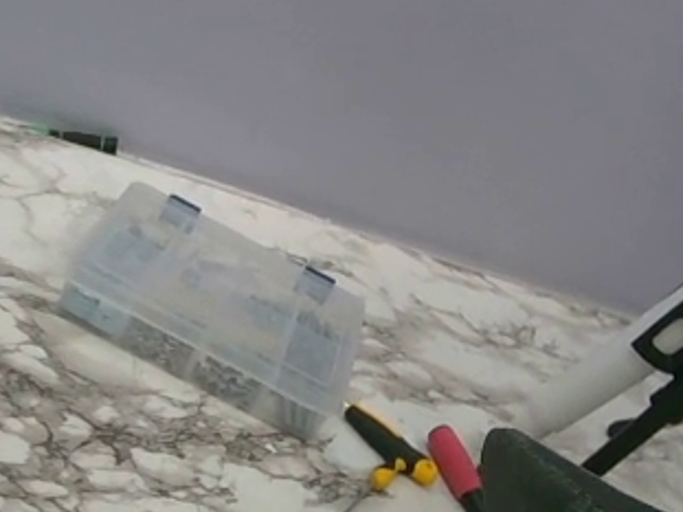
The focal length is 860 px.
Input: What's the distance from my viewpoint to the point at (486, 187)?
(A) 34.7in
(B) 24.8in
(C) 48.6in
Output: A
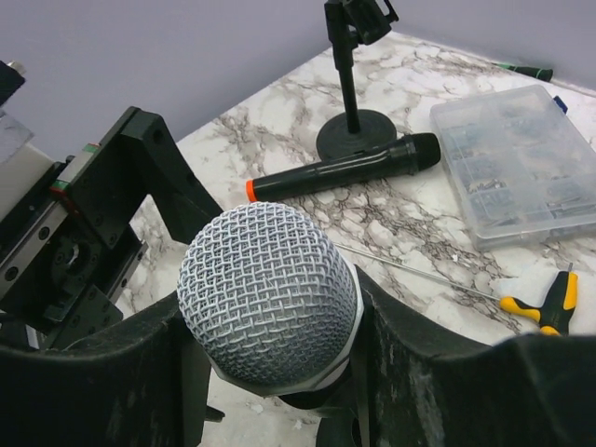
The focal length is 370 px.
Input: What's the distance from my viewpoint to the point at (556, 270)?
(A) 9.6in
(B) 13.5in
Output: B
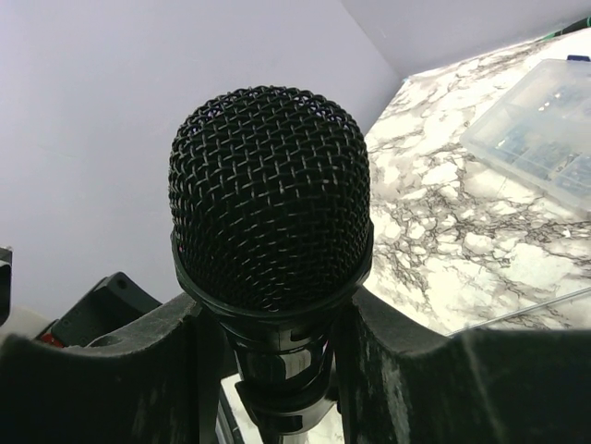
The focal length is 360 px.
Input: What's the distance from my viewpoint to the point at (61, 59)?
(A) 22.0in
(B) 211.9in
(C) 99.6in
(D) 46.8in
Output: A
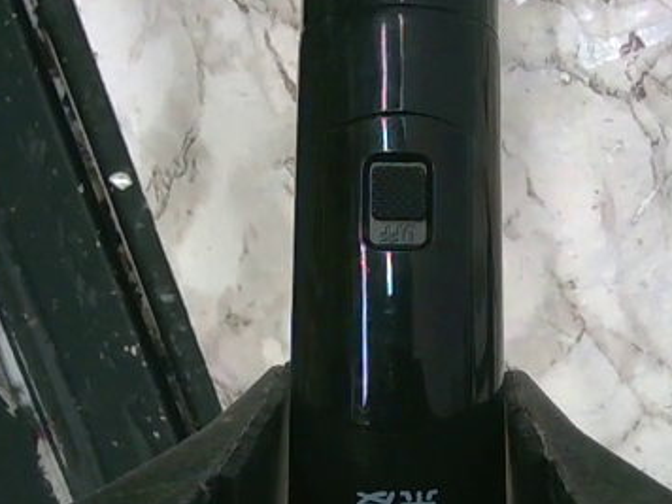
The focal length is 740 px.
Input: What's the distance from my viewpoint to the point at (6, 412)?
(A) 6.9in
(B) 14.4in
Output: B
